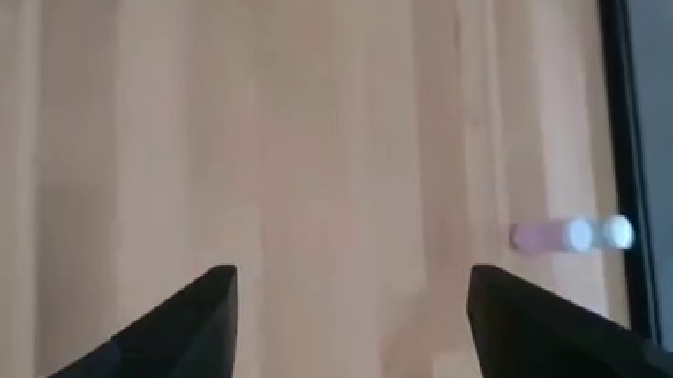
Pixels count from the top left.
How far in the gripper's pointing direction does the white cap @ (619, 235) lie beyond the fingertips? -> 32.5 centimeters
Work out how far left or right the white cap @ (619, 235) is from the claw. -> 25.5 centimeters to the right
